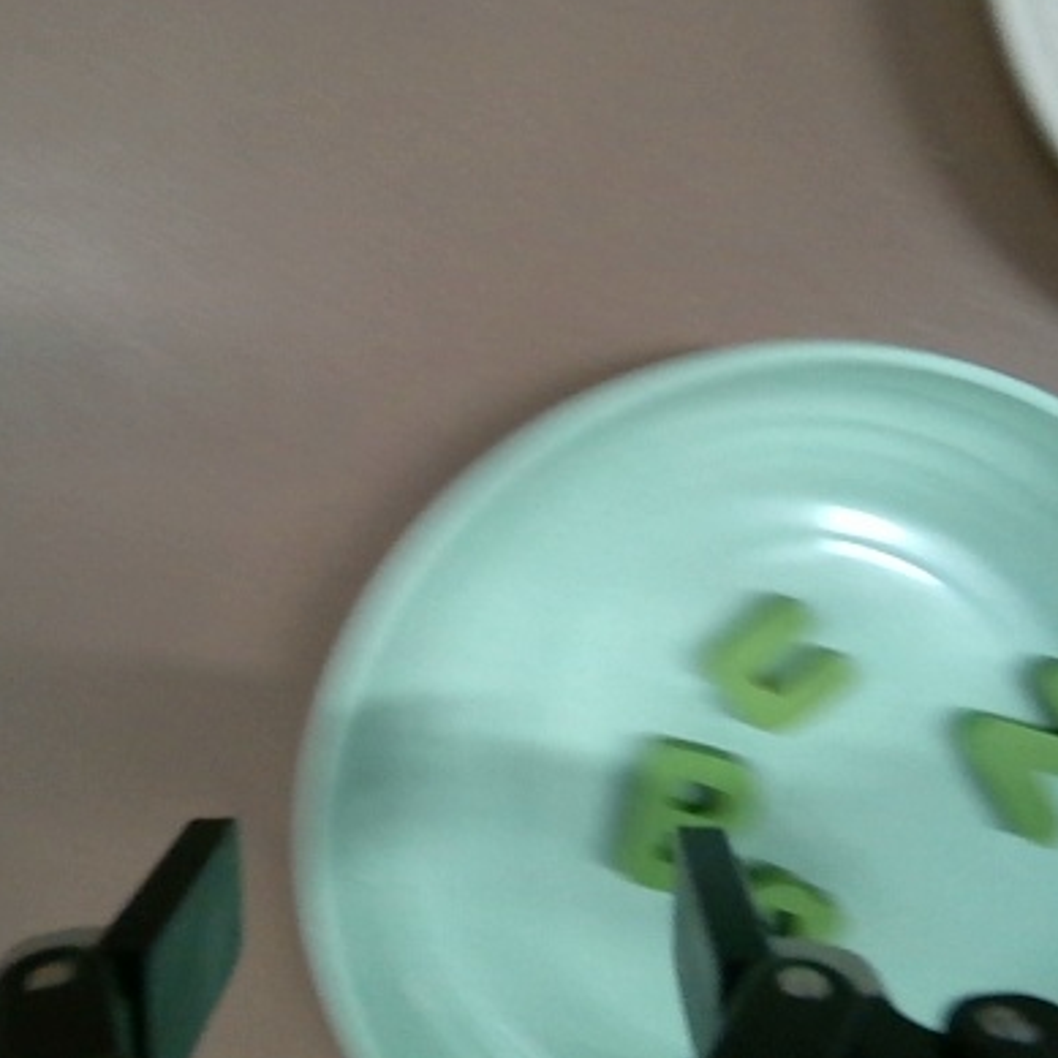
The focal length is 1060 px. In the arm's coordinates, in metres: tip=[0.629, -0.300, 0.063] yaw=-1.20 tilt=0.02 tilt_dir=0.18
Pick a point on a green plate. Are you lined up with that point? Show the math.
Green plate: at (964, 529)
Spot straight below the gripper: (473, 779)
Error right in the image: about 0.102 m
Error up in the image: about 0.050 m
Image right, in the arm's axes = (cos(yaw), sin(yaw)) = (cos(-1.20), sin(-1.20)) = (0.362, -0.932)
Image up, in the arm's axes = (-sin(yaw), cos(yaw)) = (0.932, 0.362)
Move = error right * image right + error up * image up = 0.102 * (0.362, -0.932) + 0.050 * (0.932, 0.362) = (0.084, -0.077) m
Goal = tip + move = (0.629, -0.300) + (0.084, -0.077) = (0.713, -0.377) m
Length of the move = sqrt(0.084^2 + (-0.077)^2) = 0.114 m
Lined up (within 0.02 m)? 0.114 >= 0.02, so no
